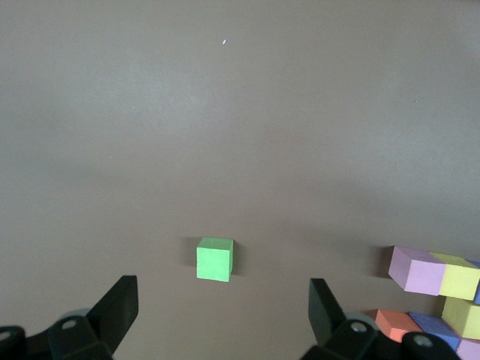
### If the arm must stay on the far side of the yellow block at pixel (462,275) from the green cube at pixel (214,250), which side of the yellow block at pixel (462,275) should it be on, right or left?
right

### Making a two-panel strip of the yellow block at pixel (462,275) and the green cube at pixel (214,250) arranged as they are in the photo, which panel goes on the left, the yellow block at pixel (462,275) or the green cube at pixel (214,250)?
the green cube

